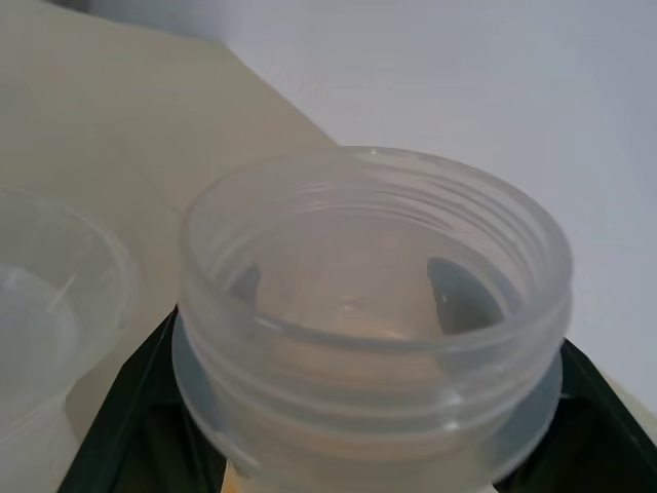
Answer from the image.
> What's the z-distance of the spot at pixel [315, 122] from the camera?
0.604 m.
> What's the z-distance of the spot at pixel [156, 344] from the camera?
0.068 m.
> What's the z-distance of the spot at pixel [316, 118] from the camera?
0.599 m.
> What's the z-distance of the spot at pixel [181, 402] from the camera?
0.062 m.
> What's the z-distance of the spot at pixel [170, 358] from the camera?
0.066 m.
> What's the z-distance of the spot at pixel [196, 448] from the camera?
0.065 m.
